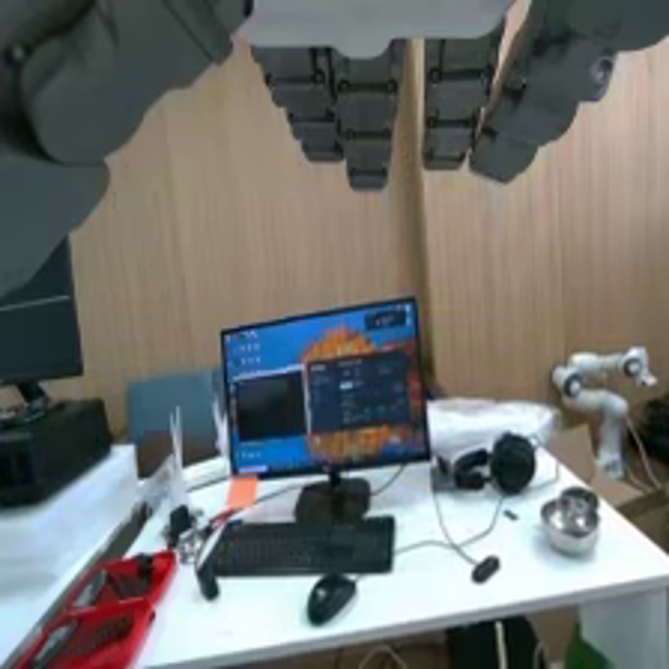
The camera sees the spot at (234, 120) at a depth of 2.76 metres.
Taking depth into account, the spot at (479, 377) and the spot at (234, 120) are 2.08 metres apart.
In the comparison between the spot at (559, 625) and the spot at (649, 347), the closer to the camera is the spot at (559, 625).
